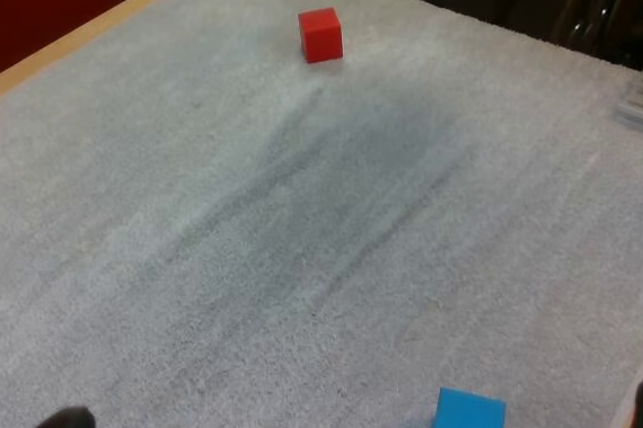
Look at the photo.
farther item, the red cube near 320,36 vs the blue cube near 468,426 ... red cube
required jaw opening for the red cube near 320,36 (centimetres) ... 3.7
